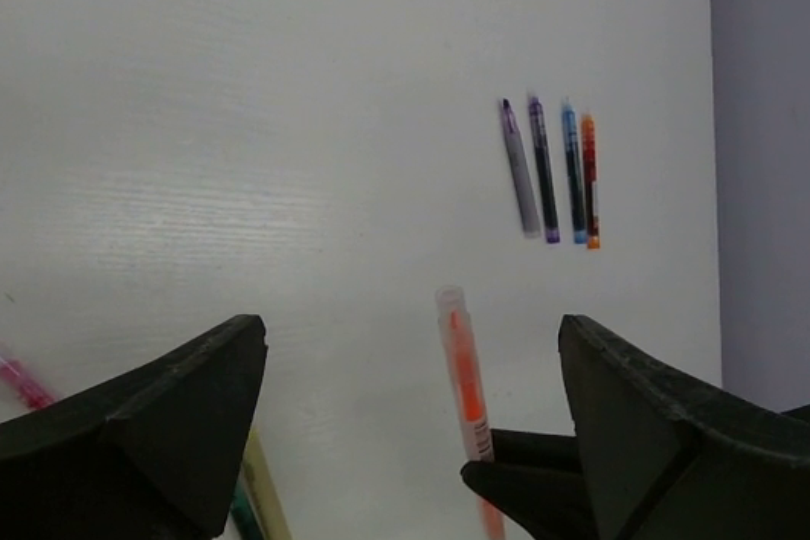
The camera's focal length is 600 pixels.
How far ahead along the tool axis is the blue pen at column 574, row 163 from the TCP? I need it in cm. Approx. 29.2cm.
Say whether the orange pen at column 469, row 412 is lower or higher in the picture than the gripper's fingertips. In the picture, the orange pen at column 469, row 412 appears lower than the gripper's fingertips.
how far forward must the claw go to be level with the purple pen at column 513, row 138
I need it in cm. Estimated 26.5cm.
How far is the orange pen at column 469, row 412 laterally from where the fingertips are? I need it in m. Best guess: 0.017m right.
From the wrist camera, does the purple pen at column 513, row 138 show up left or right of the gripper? The purple pen at column 513, row 138? right.
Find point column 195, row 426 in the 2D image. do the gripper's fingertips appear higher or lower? The gripper's fingertips are higher in the 2D image.
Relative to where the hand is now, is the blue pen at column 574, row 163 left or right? From what I can see, right.
